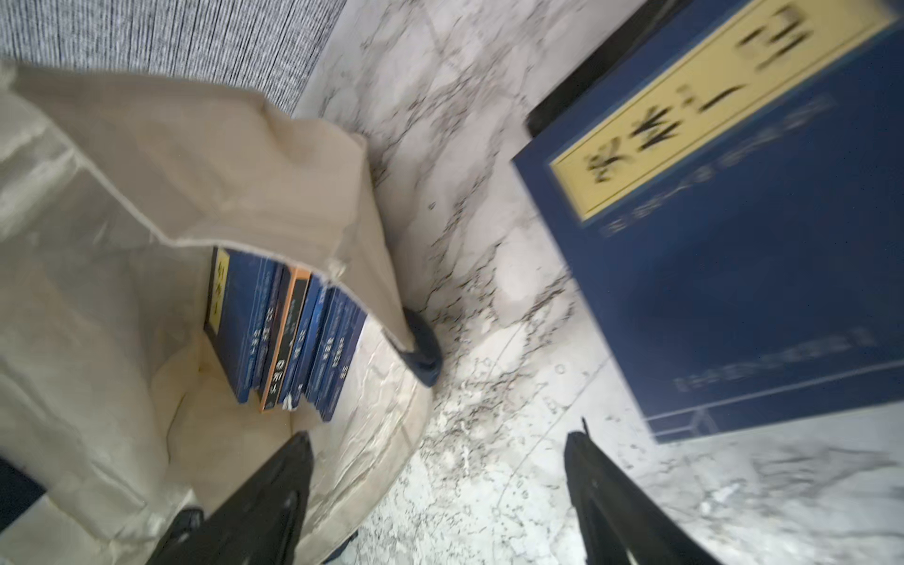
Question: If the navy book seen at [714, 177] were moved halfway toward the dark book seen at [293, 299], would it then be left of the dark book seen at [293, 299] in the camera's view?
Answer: No

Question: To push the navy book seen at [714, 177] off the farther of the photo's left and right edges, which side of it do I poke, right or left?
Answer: Right

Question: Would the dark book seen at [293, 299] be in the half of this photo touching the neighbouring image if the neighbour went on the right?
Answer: No

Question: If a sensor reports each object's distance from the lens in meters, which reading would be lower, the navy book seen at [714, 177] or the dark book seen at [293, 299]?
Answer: The navy book

